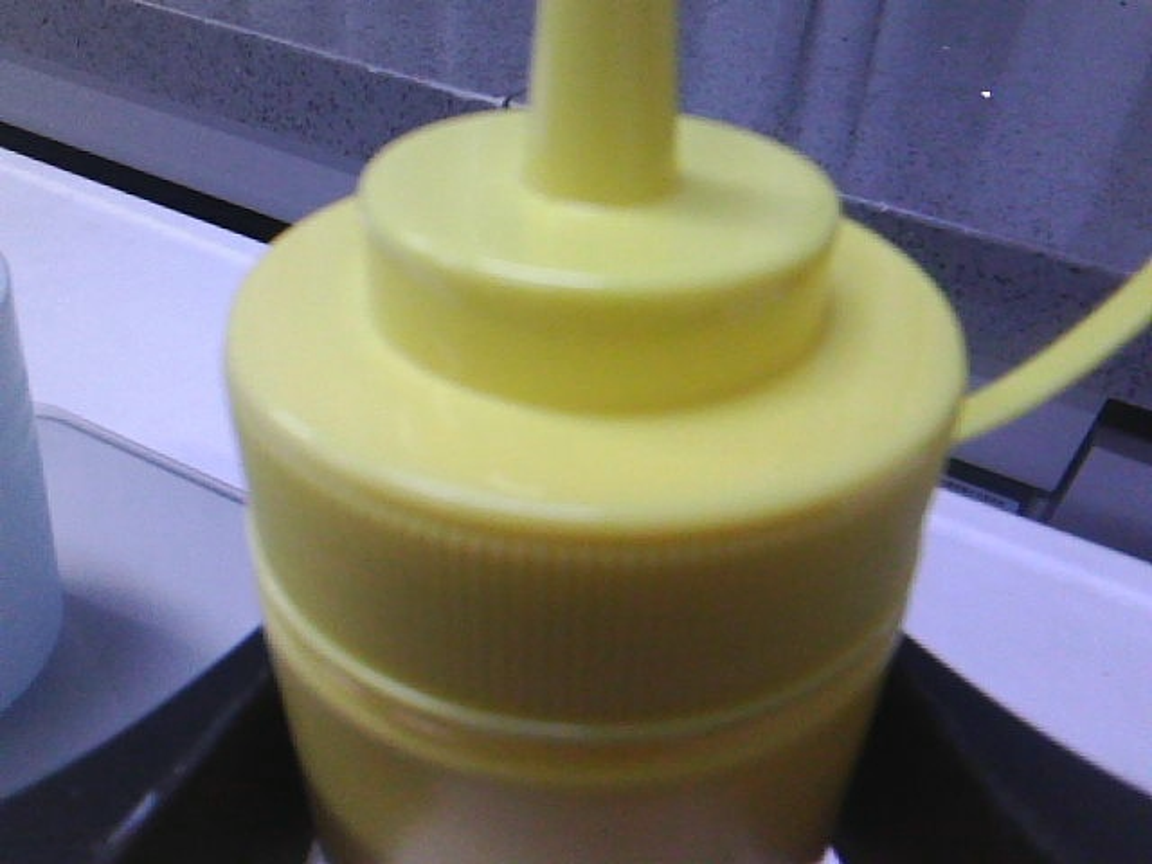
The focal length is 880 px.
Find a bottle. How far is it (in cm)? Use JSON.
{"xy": [598, 413], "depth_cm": 6.2}
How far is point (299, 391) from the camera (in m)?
0.063
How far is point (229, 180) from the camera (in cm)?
41.7
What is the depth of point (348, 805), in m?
0.071
